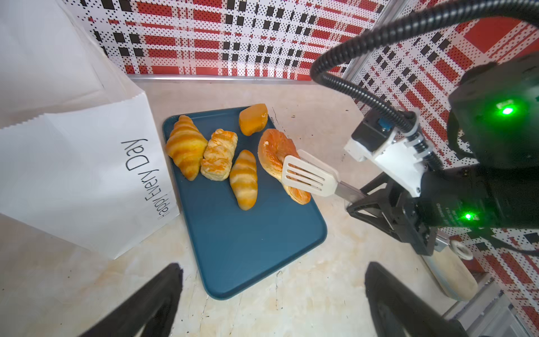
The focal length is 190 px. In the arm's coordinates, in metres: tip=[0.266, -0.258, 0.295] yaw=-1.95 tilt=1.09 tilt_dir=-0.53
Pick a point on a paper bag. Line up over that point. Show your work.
Paper bag: pixel (87, 163)
Where the gripper would land: (226, 297)
Offset right in the picture ≈ -0.140 m
Offset up in the picture ≈ 0.081 m
Picture right, in the arm's axes = (cos(yaw), sin(yaw)) = (cos(-1.95), sin(-1.95)) = (-0.370, -0.929)
Picture up, in the arm's axes = (-sin(yaw), cos(yaw)) = (0.929, -0.370)
Move = offset right × picture right + offset up × picture up = -0.140 × (-0.370, -0.929) + 0.081 × (0.929, -0.370) = (0.127, 0.100) m
Target = tip + move = (0.266, -0.258) + (0.127, 0.100) = (0.393, -0.158) m
Distance to move = √(0.127² + 0.100²) = 0.162 m
Already lined up (within 0.02 m)? 0.162 ≥ 0.02, so no
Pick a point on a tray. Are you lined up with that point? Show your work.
Tray: pixel (248, 239)
Where the gripper would land: (226, 297)
Offset right in the picture ≈ 0.030 m
Offset up in the picture ≈ 0.089 m
Picture right, in the arm's axes = (cos(yaw), sin(yaw)) = (cos(-1.95), sin(-1.95)) = (-0.370, -0.929)
Picture up, in the arm's axes = (-sin(yaw), cos(yaw)) = (0.929, -0.370)
Move = offset right × picture right + offset up × picture up = 0.030 × (-0.370, -0.929) + 0.089 × (0.929, -0.370) = (0.072, -0.061) m
Target = tip + move = (0.266, -0.258) + (0.072, -0.061) = (0.338, -0.319) m
Distance to move = √(0.072² + (-0.061)²) = 0.094 m
Lined up (within 0.02 m)? 0.094 ≥ 0.02, so no
